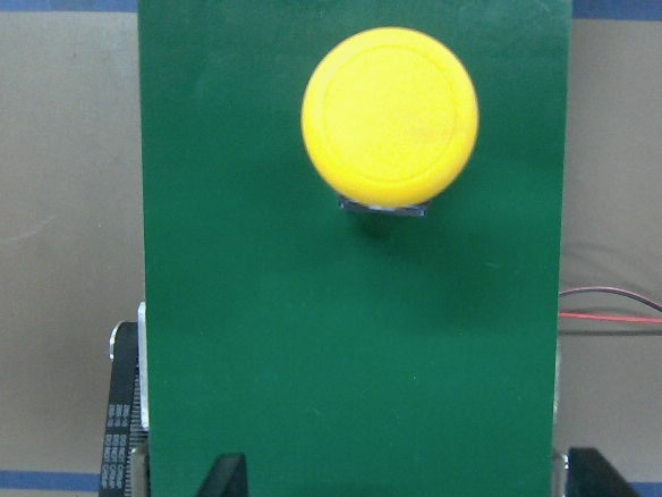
### The gripper should point straight at the green belt near (341, 376). How far must it move in each in-plane direction?
Left by 0.8 inches, up by 0.7 inches.

### In the wrist-mounted camera's frame, is an up or a down shift needed to point at the yellow button near (390, 116)?
Up.

### How far is the yellow button near (390, 116) displaced sideways from the gripper fingers?
Left by 0.2 inches.

### What's the approach-axis offset to the green belt near (341, 376) from the fingertips?
1.3 inches.

